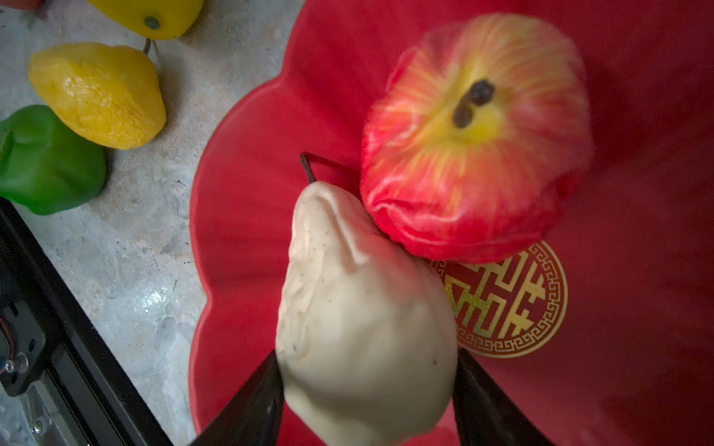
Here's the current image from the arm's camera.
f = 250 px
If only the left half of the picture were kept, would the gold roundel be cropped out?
Yes.
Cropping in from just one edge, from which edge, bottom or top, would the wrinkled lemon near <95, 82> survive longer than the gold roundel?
Bottom.
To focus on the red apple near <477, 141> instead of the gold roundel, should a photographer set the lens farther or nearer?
Nearer.
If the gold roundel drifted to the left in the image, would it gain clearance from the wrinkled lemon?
No.
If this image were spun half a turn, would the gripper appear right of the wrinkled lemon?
No.
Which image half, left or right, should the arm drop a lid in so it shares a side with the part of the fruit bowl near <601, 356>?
Right.
